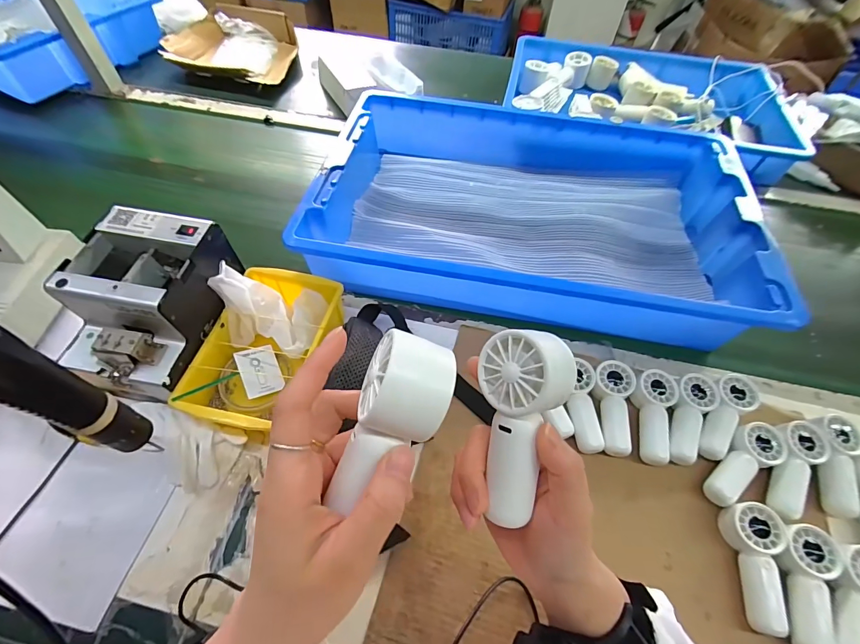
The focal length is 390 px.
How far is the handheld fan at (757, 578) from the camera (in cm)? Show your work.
Opposite edges: (743, 501), (786, 637)
True span ≈ 14.1 cm
Apparent span = √((786 − 743)² + (637 − 501)²) = 143 px
Distance = focal length × true span ÷ apparent span = 390 × 14.1 ÷ 143 = 38.5 cm
